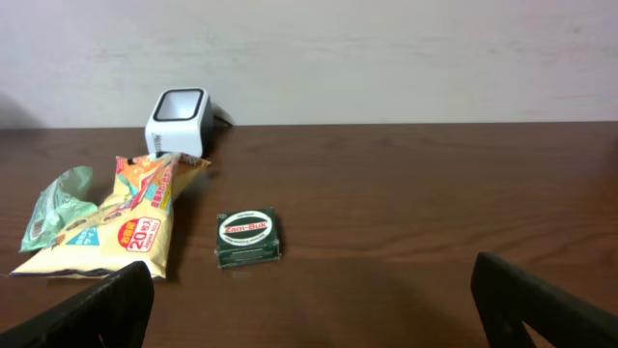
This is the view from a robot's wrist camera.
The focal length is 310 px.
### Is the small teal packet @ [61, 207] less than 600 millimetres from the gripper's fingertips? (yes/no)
yes

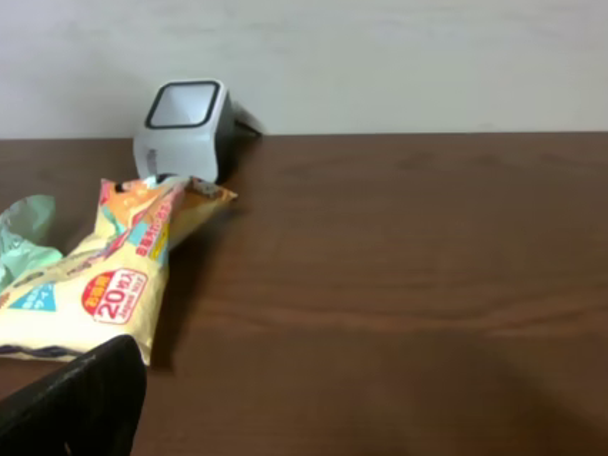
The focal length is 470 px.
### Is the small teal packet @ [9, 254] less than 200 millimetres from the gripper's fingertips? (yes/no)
no

